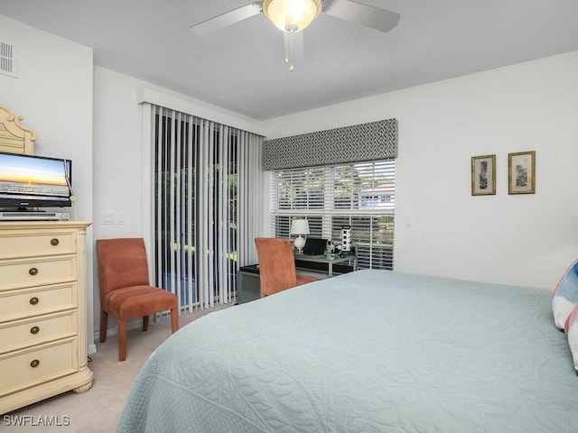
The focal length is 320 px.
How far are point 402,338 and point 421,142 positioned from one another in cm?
278

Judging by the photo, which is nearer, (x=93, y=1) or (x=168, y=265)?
(x=93, y=1)

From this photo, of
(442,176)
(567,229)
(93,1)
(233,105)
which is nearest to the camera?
(93,1)

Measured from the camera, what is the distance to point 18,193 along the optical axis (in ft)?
6.97

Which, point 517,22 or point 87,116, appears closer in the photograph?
point 517,22

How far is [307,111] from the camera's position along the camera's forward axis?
429cm

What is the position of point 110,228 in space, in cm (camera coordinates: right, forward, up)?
(-173, 314, -12)

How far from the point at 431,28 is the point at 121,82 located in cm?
282

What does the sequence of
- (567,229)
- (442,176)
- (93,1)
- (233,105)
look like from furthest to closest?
(233,105)
(442,176)
(567,229)
(93,1)

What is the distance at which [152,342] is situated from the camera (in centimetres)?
296

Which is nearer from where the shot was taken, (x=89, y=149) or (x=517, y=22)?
(x=517, y=22)

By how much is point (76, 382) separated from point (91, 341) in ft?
2.40

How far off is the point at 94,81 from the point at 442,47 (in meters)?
3.09

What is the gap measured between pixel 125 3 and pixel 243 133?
2.39 m

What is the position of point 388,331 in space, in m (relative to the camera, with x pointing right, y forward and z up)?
(0.37, 1.20, -0.43)

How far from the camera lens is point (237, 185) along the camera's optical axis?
172 inches

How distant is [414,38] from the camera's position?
2.48 meters

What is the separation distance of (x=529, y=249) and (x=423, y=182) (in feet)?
3.65

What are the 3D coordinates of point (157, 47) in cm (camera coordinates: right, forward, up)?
(-108, 266, 139)

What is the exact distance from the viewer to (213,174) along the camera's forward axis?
4.05 m

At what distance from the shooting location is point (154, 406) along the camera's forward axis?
115 centimetres

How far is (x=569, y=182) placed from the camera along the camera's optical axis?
8.80ft

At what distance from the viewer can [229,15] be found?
1744mm
